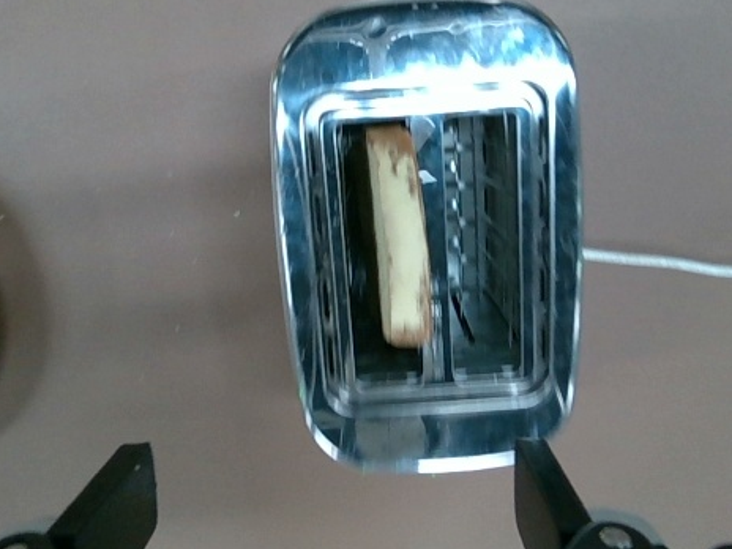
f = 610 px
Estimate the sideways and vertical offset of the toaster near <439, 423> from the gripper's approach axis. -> Go 46 millimeters right and 62 millimeters down.
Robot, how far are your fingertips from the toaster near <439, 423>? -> Around 173 millimeters to the toaster near <439, 423>.
